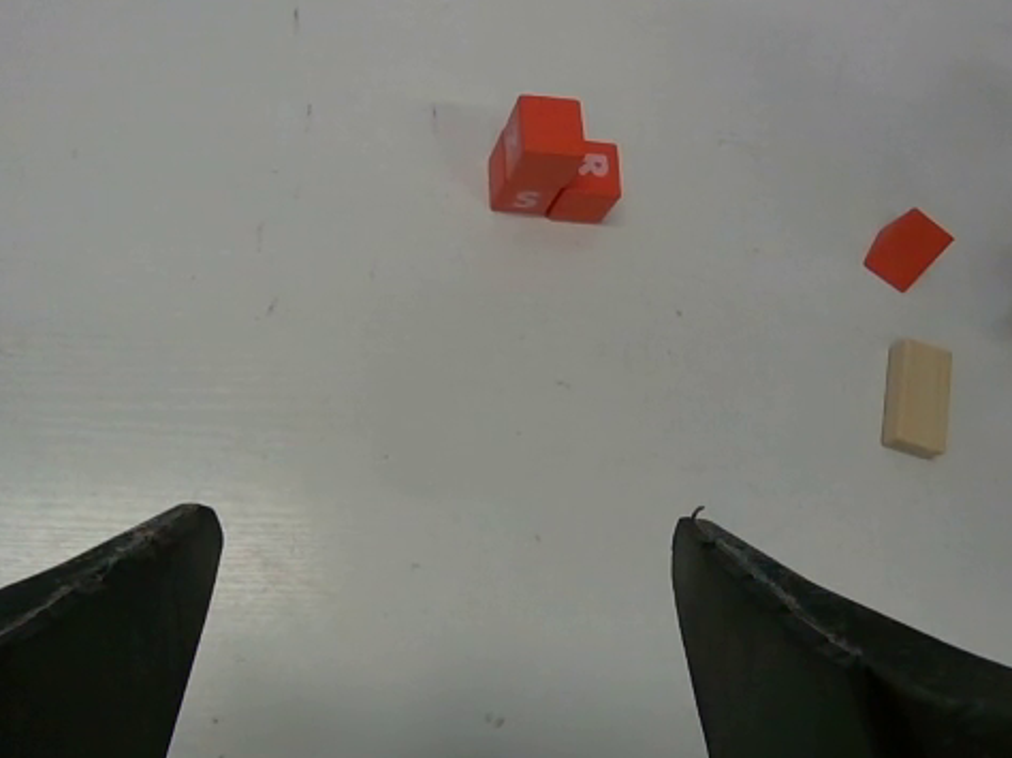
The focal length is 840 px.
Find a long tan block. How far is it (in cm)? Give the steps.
Pixel: (916, 366)
Endpoints: (886, 396), (948, 401)
Size in pixels = sqrt((948 - 886)**2 + (401 - 396)**2) = 62 px
Physical size ~ 3.3 cm
Distance from the camera = focal length * physical size / size in pixels = 840 * 3.3 / 62 = 44.7 cm
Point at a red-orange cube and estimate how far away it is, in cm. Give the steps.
Pixel: (590, 195)
Endpoints: (573, 221), (616, 150)
Size in pixels = sqrt((616 - 573)**2 + (221 - 150)**2) = 83 px
Physical size ~ 4.0 cm
Distance from the camera = focal length * physical size / size in pixels = 840 * 4.0 / 83 = 40.5 cm
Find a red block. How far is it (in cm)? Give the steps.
Pixel: (908, 246)
Endpoints: (884, 229), (927, 268)
Size in pixels = sqrt((927 - 884)**2 + (268 - 229)**2) = 58 px
Physical size ~ 3.3 cm
Distance from the camera = focal length * physical size / size in pixels = 840 * 3.3 / 58 = 47.8 cm
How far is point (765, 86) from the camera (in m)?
0.481
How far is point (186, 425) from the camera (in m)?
0.367
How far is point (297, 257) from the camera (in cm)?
39.5
